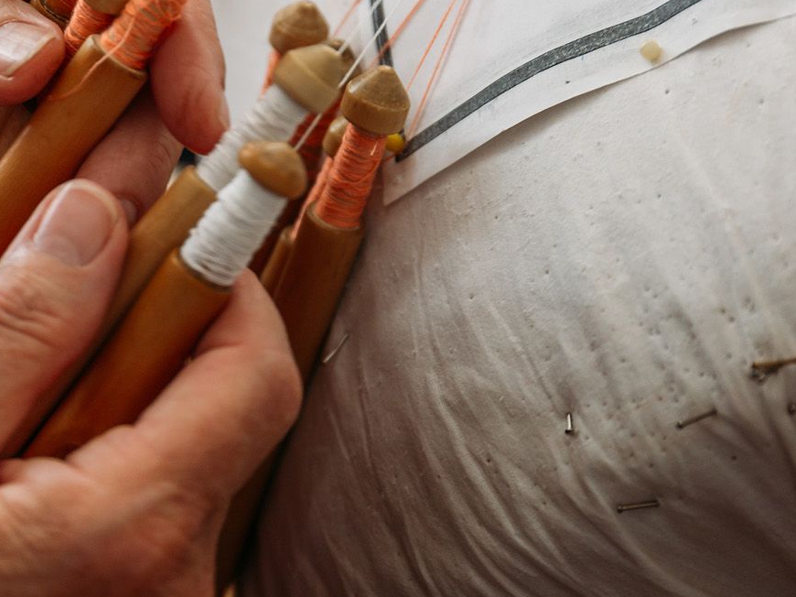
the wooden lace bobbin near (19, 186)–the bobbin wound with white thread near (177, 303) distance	41 mm
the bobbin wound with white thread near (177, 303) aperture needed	12 mm
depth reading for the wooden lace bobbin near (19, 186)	285 mm
